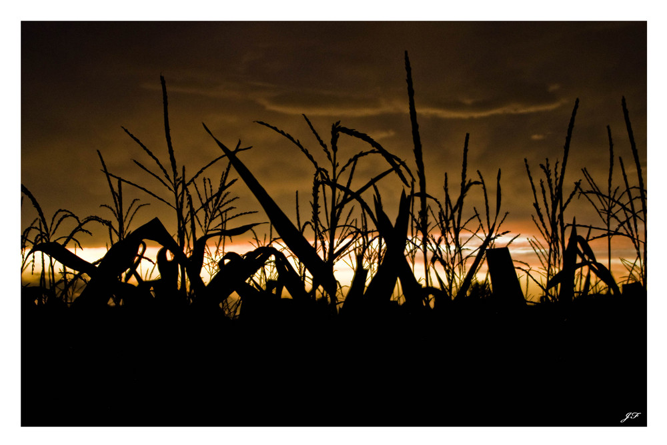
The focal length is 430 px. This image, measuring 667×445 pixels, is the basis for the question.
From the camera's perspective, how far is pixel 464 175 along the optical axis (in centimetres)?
132

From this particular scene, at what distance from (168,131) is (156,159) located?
134 mm

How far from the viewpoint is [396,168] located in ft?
3.22

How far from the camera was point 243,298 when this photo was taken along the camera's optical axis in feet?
3.40

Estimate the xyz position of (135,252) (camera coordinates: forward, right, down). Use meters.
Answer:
(0.98, -0.45, 0.07)

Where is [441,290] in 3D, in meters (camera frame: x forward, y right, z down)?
(1.10, 0.28, 0.17)

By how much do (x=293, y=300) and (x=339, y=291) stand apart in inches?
39.9

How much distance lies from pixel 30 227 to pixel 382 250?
1.74 m

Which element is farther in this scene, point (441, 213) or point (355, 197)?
point (441, 213)

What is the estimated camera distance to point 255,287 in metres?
1.18

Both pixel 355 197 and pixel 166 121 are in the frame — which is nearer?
pixel 355 197

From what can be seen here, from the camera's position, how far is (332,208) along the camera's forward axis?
3.39ft

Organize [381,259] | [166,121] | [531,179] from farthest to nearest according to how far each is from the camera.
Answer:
[531,179], [381,259], [166,121]

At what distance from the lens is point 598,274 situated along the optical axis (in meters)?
1.24

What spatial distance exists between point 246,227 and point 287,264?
11.6 inches

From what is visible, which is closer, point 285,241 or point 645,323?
point 285,241

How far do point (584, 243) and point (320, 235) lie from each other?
2.87ft

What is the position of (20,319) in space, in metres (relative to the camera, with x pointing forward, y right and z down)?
(1.22, -0.88, 0.27)

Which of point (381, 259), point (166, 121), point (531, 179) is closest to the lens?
point (166, 121)

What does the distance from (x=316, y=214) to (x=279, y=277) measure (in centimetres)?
58

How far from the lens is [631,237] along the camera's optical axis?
1.56 m

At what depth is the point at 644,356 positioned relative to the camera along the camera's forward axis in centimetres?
107

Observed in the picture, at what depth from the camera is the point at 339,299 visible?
6.30ft
